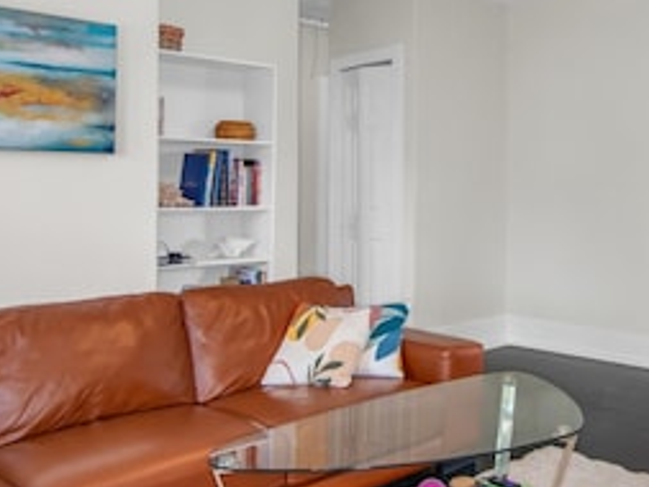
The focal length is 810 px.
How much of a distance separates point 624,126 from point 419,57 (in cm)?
148

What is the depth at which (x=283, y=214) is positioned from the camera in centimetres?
457

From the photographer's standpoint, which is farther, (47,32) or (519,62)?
(519,62)

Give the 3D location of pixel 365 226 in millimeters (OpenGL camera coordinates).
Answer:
(326, 130, -6075)

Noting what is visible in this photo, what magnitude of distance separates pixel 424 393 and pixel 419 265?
265 centimetres

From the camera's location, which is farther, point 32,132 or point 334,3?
point 334,3

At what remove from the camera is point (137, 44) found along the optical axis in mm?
3698

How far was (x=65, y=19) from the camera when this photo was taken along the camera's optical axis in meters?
3.48

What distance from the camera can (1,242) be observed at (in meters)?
3.44

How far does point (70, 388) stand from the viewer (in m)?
2.93

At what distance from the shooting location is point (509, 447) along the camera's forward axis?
7.53 ft

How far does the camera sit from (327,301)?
12.0 feet

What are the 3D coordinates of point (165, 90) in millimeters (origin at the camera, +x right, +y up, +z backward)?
(-783, 801, -4453)

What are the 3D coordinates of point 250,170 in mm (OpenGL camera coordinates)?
(-362, 396, -4488)

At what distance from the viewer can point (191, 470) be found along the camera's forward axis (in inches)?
100.0

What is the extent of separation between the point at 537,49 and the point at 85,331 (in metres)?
3.93

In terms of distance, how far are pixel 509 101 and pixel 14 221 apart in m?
3.70

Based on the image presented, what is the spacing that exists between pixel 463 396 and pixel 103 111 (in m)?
1.88

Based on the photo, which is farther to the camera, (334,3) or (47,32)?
(334,3)

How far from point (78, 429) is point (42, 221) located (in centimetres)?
99

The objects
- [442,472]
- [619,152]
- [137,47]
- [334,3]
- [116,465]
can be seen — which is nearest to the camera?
[116,465]

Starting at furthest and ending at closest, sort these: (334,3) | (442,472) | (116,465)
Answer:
1. (334,3)
2. (442,472)
3. (116,465)

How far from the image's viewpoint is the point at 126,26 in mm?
3665
